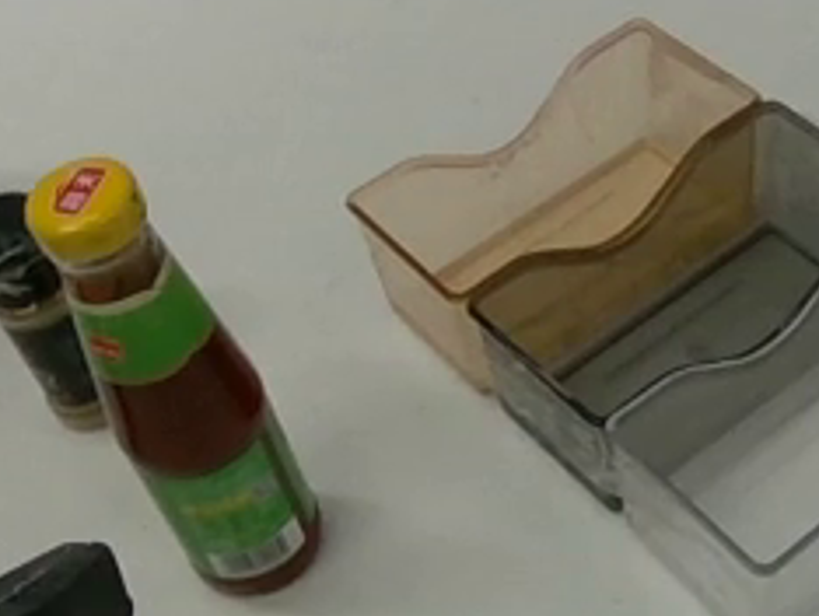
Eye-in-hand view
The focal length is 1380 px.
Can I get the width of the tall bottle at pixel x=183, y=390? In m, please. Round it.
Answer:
0.05 metres
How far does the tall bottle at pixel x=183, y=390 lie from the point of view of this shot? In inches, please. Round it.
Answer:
17 inches
